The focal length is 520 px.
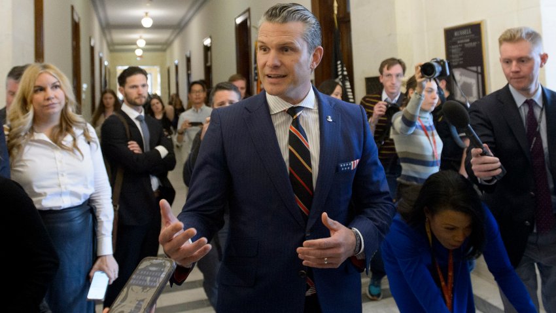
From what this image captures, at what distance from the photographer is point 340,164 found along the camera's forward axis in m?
1.66

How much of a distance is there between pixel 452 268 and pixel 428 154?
4.50 feet

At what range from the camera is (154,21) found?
19422mm

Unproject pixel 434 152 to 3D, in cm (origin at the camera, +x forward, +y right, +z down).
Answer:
(369, 112, -3)

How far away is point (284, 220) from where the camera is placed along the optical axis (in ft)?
5.34

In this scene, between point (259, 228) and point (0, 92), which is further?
point (0, 92)

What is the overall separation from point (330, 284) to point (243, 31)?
9.93 metres

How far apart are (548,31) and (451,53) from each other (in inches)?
43.2

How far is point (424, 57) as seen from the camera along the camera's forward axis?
5.63 m

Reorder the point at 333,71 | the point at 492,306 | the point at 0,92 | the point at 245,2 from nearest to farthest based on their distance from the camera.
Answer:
the point at 492,306 < the point at 0,92 < the point at 333,71 < the point at 245,2

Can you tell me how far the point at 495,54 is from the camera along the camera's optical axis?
471 centimetres

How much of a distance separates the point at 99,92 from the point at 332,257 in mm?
14591

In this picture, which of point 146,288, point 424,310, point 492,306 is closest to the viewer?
point 146,288

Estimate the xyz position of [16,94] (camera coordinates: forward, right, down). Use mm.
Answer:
(2670, -1348, -319)

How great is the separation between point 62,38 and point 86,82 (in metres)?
3.32

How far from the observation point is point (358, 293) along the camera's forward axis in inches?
70.1

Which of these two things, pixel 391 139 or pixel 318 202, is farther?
pixel 391 139

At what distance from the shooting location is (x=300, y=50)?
1.66 meters

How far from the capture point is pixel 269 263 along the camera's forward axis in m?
1.64

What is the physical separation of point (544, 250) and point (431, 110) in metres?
1.41

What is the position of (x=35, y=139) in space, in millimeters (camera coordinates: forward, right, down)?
(2549, -1194, -82)

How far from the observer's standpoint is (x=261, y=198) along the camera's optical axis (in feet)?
5.39

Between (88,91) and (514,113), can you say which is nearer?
(514,113)
